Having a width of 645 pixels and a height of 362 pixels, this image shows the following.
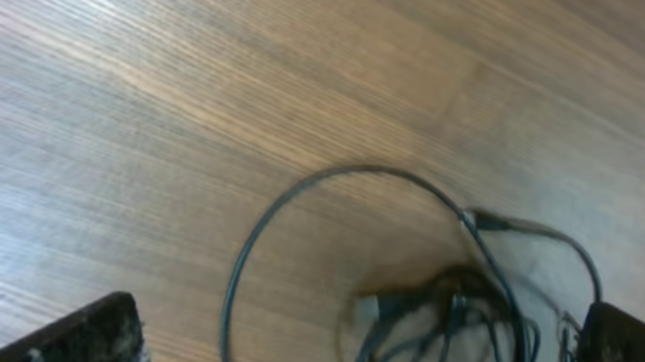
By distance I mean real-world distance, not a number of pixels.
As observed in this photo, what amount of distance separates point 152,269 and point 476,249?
0.188 meters

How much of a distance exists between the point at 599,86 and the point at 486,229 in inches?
4.21

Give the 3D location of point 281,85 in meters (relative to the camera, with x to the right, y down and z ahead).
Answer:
(-0.021, -0.049, 0.240)

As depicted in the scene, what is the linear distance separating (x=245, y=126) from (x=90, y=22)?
85mm

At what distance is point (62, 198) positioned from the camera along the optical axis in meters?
0.249

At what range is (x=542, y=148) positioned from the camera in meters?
0.262

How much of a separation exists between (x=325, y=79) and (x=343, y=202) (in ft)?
0.227

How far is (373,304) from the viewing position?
28.5cm

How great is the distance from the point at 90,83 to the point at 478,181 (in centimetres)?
21.1

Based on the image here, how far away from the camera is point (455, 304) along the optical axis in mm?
290

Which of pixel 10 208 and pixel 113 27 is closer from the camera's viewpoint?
pixel 113 27

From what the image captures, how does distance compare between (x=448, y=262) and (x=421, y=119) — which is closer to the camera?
(x=421, y=119)

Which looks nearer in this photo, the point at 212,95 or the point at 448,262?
the point at 212,95

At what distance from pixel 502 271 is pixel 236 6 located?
21.8 cm

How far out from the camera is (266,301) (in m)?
0.278

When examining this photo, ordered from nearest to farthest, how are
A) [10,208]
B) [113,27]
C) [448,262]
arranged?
[113,27], [10,208], [448,262]

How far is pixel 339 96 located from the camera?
244mm

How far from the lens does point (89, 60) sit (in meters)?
0.230

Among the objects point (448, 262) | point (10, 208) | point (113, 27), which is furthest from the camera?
point (448, 262)

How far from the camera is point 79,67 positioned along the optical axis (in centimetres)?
23.0

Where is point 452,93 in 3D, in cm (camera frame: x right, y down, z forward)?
(7.2, -4.8, 24.8)

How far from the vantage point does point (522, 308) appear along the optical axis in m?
0.296

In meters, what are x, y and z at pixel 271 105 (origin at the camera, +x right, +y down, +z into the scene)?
(-0.026, -0.039, 0.242)
